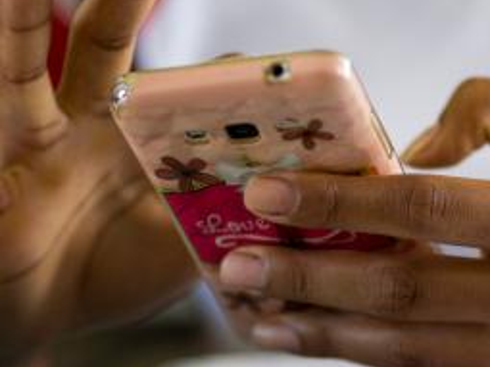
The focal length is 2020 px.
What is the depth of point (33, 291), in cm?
68.2
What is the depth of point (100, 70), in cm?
61.9
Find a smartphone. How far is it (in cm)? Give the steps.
Position in the image: (246, 143)
Edge pixels: (135, 150), (392, 146)
Size in the image = sqrt((392 - 135)^2 + (150 - 146)^2) = 257 px
Physical size: about 7.3 cm
Depth = focal length * physical size / size in the image = 2020 * 7.3 / 257 = 57.4 cm
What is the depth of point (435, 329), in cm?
62.8
